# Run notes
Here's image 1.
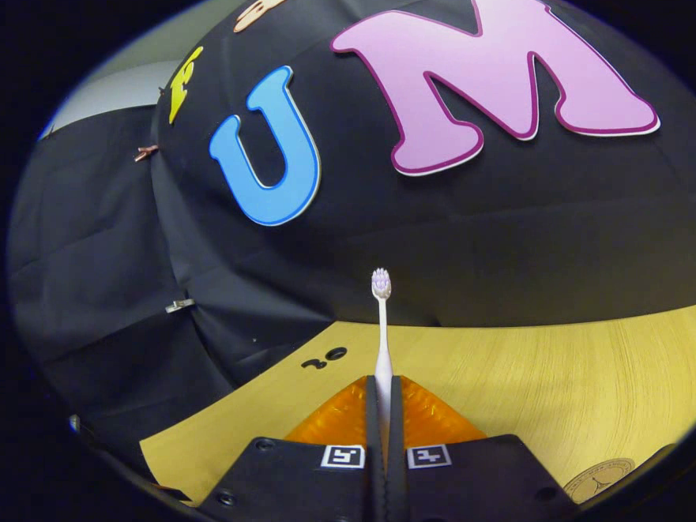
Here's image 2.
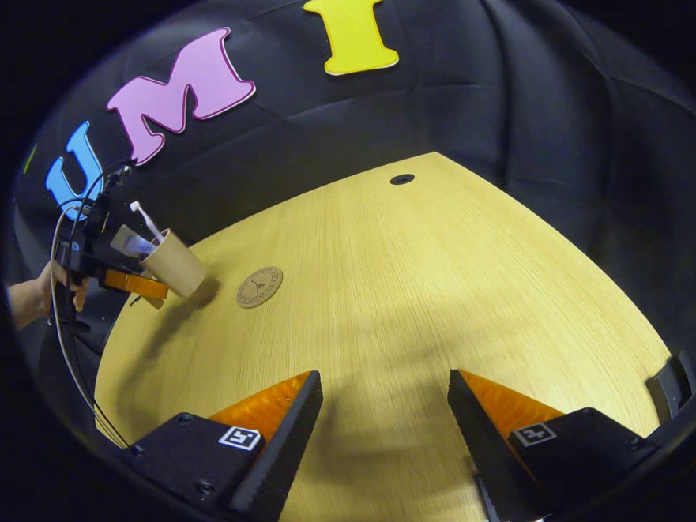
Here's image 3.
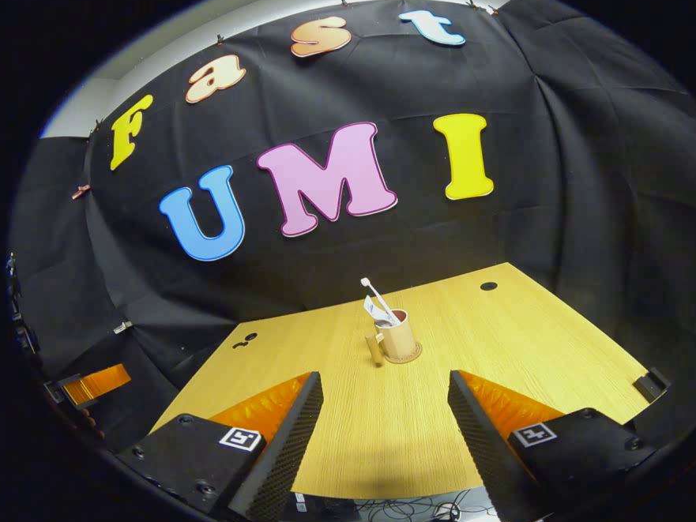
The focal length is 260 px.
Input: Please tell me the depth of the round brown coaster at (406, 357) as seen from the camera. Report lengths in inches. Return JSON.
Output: {"result_in": 20.1}
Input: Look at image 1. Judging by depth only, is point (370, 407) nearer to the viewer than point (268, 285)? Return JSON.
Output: {"result": true}
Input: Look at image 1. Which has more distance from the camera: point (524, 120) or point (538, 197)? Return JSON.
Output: {"result": "point (538, 197)"}
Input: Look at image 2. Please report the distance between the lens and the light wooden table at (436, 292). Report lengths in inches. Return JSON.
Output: {"result_in": 10.1}
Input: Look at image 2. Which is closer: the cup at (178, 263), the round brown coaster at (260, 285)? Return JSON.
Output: {"result": "cup"}
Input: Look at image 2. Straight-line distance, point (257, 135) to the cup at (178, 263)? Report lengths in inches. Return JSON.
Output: {"result_in": 14.1}
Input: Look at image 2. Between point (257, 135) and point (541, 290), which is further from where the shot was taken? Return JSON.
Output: {"result": "point (257, 135)"}
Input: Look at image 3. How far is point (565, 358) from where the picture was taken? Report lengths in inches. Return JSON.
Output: {"result_in": 12.2}
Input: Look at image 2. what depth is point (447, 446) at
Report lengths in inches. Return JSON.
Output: {"result_in": 5.2}
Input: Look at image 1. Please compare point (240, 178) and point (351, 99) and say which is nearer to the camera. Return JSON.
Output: {"result": "point (351, 99)"}
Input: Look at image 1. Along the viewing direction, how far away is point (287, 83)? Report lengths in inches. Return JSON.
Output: {"result_in": 12.1}
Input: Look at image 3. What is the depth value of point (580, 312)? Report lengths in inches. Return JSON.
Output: {"result_in": 22.1}
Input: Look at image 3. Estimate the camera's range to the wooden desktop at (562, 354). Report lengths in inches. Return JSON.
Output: {"result_in": 12.6}
